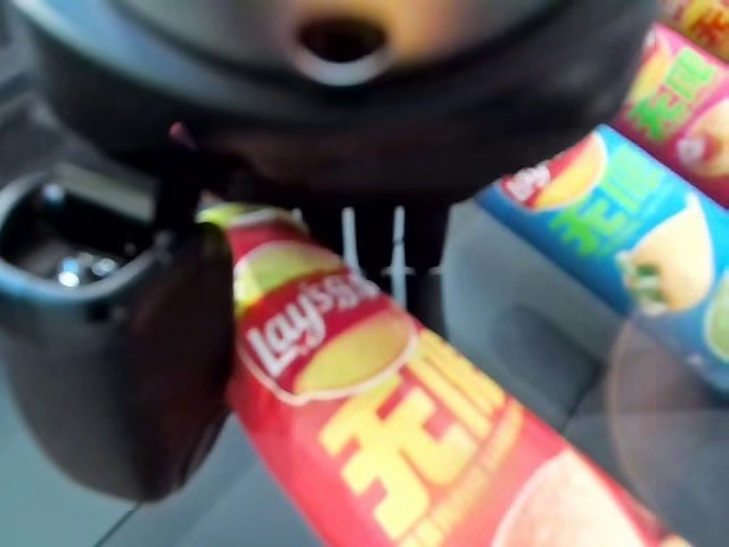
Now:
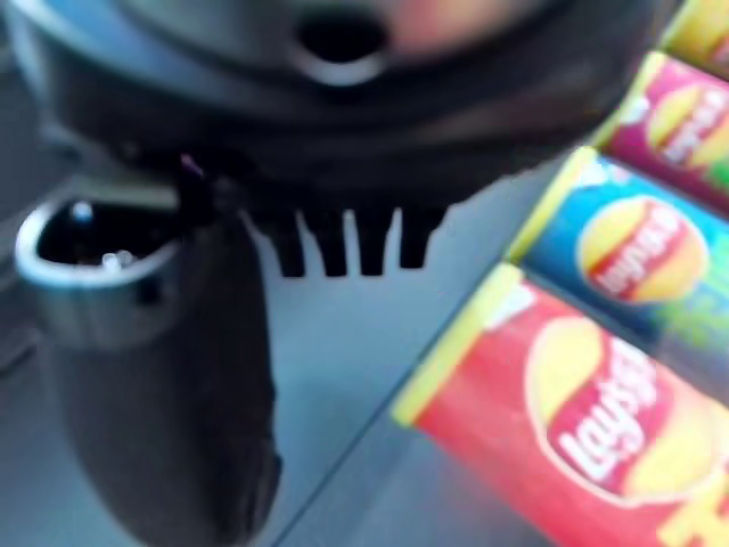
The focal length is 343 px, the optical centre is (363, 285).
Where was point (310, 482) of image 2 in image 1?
hidden
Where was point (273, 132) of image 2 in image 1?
on the gripper
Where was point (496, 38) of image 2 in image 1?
on the gripper
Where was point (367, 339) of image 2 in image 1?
hidden
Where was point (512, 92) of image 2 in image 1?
on the gripper
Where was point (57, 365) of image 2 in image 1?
on the gripper
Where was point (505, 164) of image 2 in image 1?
on the gripper
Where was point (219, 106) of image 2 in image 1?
on the gripper
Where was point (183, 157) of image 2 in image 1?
on the gripper
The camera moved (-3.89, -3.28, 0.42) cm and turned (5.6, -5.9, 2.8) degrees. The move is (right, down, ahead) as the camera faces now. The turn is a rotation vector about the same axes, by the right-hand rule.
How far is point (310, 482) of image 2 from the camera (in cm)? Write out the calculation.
In image 1: hidden, so can't triangulate
Depth ≈ 25.0 cm
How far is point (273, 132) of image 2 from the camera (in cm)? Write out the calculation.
In image 1: it moves with the camera, so can't triangulate
Depth ≈ 4.7 cm
